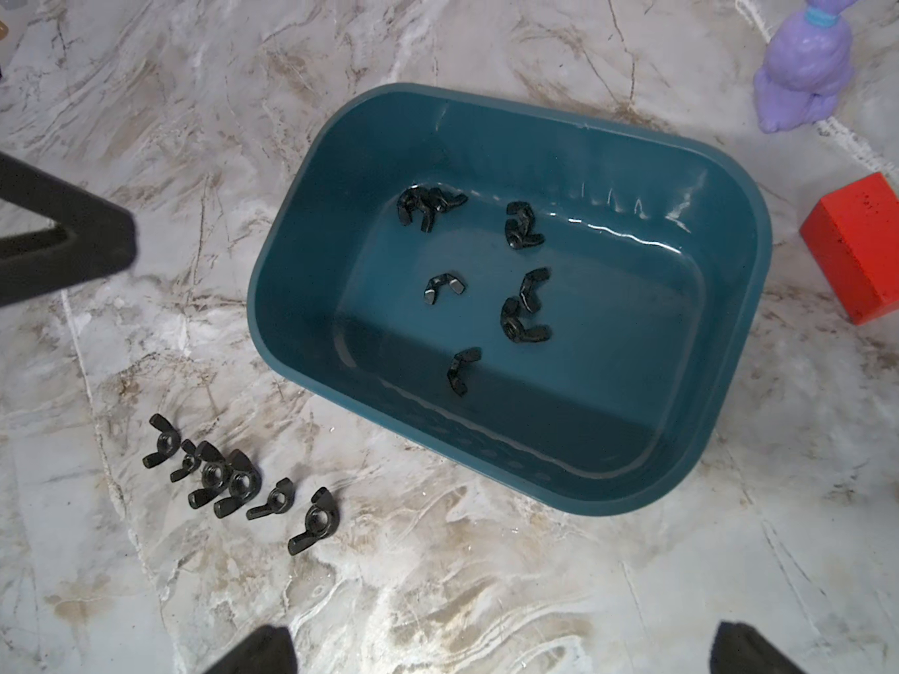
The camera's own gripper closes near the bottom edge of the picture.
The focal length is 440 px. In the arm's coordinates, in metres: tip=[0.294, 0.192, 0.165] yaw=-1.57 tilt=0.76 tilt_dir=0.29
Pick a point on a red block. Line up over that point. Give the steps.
Red block: pixel (878, 259)
Spot straight below the gripper: (580, 571)
Error right in the image ≈ 0.144 m
Error up in the image ≈ 0.135 m
Image right, in the arm's axes = (cos(yaw), sin(yaw)) = (cos(-1.57), sin(-1.57)) = (0.001, -1.000)
Image up, in the arm's axes = (-sin(yaw), cos(yaw)) = (1.000, 0.001)
Move = error right * image right + error up * image up = 0.144 * (0.001, -1.000) + 0.135 * (1.000, 0.001) = (0.135, -0.144) m
Target = tip + move = (0.294, 0.192) + (0.135, -0.144) = (0.429, 0.048) m
Length of the move = sqrt(0.135^2 + (-0.144)^2) = 0.197 m
Lined up before the move (within 0.02 m)? 0.197 >= 0.02, so no
